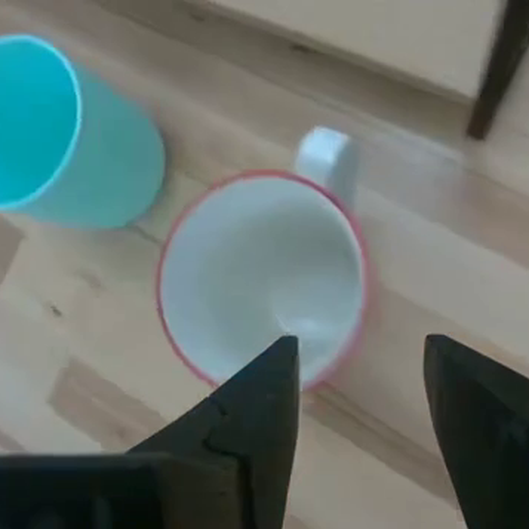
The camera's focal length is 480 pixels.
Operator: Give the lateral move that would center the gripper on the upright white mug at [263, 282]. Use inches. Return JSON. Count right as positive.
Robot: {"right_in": -1.2}
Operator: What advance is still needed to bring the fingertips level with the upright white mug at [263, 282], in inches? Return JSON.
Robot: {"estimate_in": 3.4}
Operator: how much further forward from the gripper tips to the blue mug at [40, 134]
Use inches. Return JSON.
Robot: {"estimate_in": 7.6}
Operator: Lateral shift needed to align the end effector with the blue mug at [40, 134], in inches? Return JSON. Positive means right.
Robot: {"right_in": -6.7}
